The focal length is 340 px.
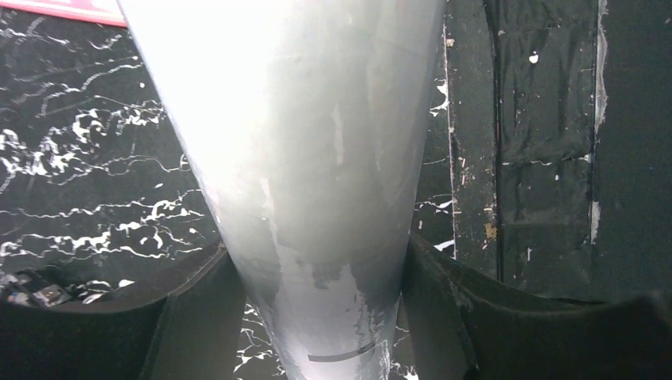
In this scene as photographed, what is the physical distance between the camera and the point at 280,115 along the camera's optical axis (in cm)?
5.9

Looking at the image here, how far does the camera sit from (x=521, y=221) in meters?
0.27

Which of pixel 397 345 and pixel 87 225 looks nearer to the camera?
pixel 397 345

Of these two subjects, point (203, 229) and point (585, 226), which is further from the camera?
point (203, 229)

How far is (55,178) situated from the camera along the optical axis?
39.9 centimetres

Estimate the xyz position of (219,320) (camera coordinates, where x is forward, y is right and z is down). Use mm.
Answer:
(105, -34, 39)

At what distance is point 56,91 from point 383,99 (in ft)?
1.48

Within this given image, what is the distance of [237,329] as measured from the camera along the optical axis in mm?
127

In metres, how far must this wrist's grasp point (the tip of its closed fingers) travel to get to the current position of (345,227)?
0.07

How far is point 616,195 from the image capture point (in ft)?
0.81

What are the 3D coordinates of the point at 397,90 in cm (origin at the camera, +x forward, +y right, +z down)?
(6.3, 1.2, -1.9)

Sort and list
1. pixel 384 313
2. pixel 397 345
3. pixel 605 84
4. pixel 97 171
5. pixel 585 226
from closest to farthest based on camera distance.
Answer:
pixel 384 313 → pixel 605 84 → pixel 585 226 → pixel 397 345 → pixel 97 171

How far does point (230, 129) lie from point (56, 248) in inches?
19.21

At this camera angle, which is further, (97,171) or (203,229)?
(97,171)

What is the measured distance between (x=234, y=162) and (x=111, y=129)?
37.2 cm

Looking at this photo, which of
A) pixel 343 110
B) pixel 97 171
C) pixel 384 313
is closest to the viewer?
pixel 343 110

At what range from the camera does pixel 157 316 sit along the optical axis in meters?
0.07

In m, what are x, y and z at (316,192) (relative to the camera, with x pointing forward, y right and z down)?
(0.070, -0.003, 0.000)

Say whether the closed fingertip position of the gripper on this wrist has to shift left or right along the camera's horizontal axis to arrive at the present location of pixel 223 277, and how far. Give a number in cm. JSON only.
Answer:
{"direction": "left", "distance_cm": 3.1}

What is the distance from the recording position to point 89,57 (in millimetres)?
355

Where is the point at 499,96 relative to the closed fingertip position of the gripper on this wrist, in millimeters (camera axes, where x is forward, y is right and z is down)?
(112, 132, -92)

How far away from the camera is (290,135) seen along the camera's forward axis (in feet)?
0.20

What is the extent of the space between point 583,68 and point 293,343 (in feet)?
0.88

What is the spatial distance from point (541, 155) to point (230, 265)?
0.819ft

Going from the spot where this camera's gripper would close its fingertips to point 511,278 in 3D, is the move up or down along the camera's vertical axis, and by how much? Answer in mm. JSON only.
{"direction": "down", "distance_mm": 53}

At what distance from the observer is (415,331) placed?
0.12 meters

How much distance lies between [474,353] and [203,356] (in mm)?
68
